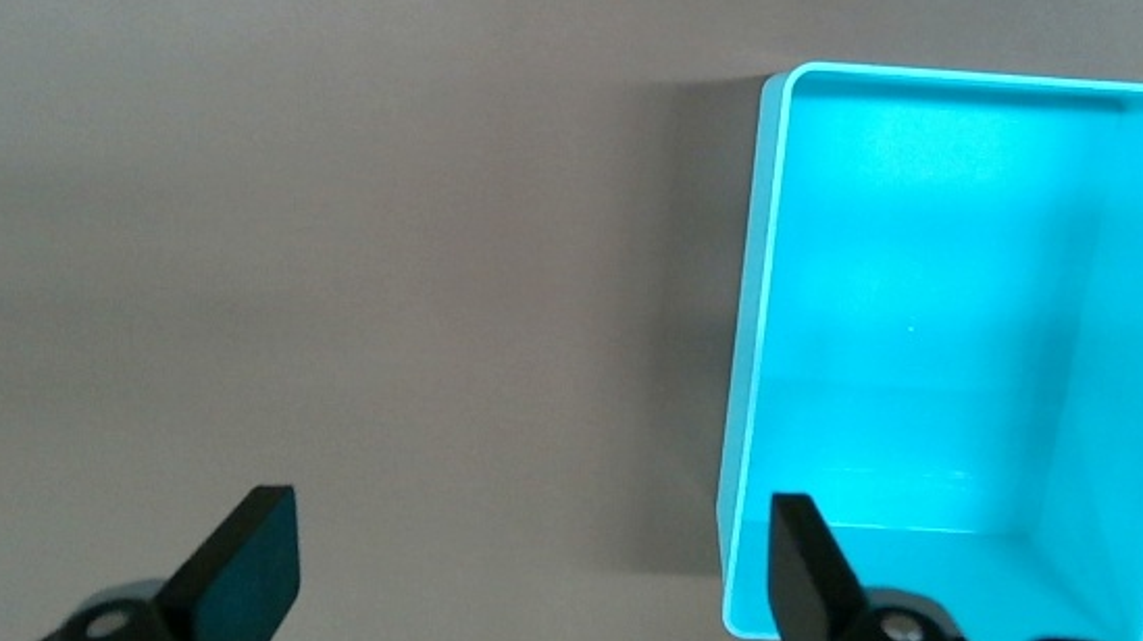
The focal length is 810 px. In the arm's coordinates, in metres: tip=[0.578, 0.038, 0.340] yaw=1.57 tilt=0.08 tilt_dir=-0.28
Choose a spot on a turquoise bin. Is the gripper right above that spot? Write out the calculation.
Turquoise bin: pixel (994, 265)
Where the gripper would land: (583, 207)
Gap right in the picture ~ 0.260 m
Gap up in the picture ~ -0.041 m
Picture right, in the arm's axes = (cos(yaw), sin(yaw)) = (cos(1.57), sin(1.57)) = (0.001, 1.000)
Picture up, in the arm's axes = (-sin(yaw), cos(yaw)) = (-1.000, 0.001)
Move = gap right * picture right + gap up * picture up = 0.260 * (0.001, 1.000) + (-0.041) * (-1.000, 0.001) = (0.041, 0.260) m
Goal = tip + move = (0.578, 0.038) + (0.041, 0.260) = (0.619, 0.298) m
Distance to move = sqrt(0.041**2 + 0.260**2) = 0.263 m
Lined up (within 0.02 m)? 0.263 >= 0.02, so no
